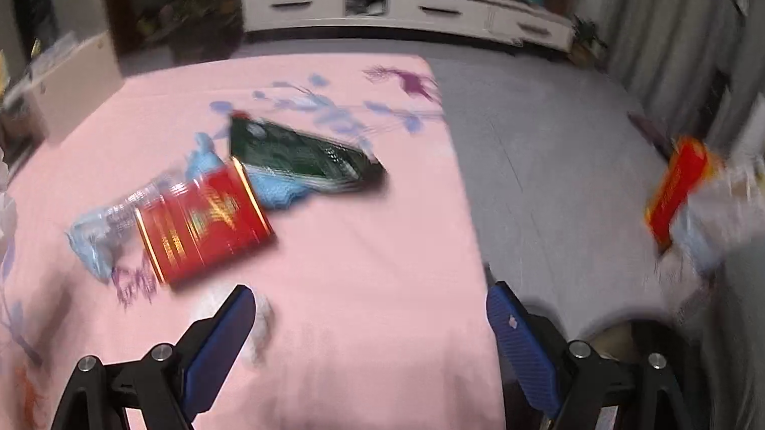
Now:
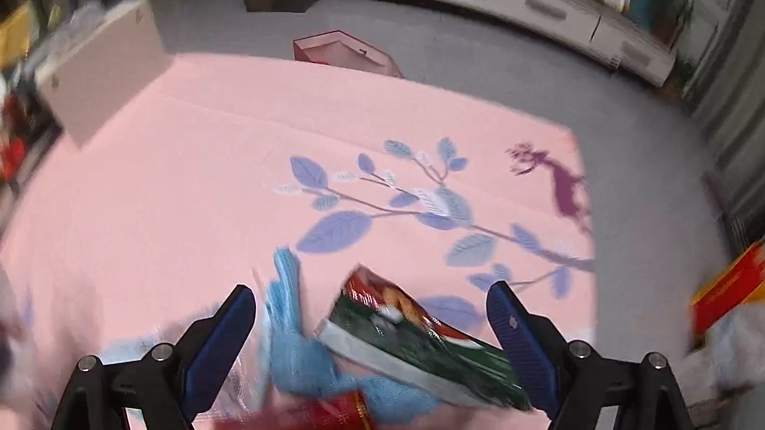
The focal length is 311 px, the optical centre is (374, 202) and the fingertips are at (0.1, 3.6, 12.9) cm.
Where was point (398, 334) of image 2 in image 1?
[270, 148]
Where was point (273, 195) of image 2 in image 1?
[199, 121]
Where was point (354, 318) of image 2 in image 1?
[242, 149]
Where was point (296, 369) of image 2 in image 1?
[200, 168]
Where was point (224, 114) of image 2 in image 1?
[165, 96]
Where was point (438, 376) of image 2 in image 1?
[303, 174]
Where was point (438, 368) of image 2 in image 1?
[302, 168]
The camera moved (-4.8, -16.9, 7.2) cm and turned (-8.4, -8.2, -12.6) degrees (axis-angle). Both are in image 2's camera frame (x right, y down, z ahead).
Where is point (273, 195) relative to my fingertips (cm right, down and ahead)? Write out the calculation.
In image 1: (199, 121)
Lens distortion: too large to triangulate
Depth by eye ≈ 23.7 cm
Right of the camera ≈ -7.9 cm
Down from the camera ≈ -0.6 cm
From the fingertips = (right, down, depth) - fingertips = (-7.9, -0.6, 23.7) - (0.1, 3.6, 12.9) = (-8.0, -4.2, 10.8) cm
If I closed now, would that point be between the fingertips? no
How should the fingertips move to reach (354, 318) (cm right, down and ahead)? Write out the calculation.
In image 1: (242, 149)
Lens distortion: too large to triangulate
Depth by eye ≈ 15.2 cm
Right of the camera ≈ -1.0 cm
Down from the camera ≈ 6.0 cm
From the fingertips = (right, down, depth) - fingertips = (-1.0, 6.0, 15.2) - (0.1, 3.6, 12.9) = (-1.1, 2.4, 2.3) cm
If I closed now, would that point be between the fingertips? no
